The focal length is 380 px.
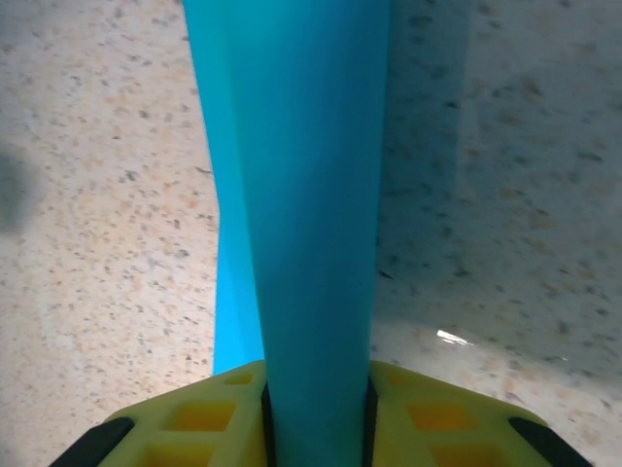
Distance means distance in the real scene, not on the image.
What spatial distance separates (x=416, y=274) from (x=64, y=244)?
17.5 cm

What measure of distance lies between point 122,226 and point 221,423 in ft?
0.397

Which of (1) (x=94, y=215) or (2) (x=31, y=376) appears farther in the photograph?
(2) (x=31, y=376)

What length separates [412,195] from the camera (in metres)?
0.101

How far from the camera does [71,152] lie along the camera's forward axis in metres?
0.168

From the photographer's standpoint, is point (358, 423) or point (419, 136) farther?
point (419, 136)

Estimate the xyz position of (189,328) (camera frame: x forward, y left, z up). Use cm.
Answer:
(15.9, 5.2, -3.8)

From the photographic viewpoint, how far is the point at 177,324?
162 millimetres

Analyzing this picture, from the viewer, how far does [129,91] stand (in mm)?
141

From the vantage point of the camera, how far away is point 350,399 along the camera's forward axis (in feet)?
0.230

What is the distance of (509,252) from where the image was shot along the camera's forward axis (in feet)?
0.304

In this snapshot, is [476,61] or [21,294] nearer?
[476,61]

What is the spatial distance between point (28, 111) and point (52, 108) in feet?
0.066

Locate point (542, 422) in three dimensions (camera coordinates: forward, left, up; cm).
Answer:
(6.1, -3.7, -3.0)

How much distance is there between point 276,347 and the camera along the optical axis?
2.57 inches

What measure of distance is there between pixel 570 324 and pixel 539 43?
2.53 inches

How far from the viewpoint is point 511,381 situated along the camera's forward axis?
0.329 ft

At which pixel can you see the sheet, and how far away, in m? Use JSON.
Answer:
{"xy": [302, 195], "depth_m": 0.054}
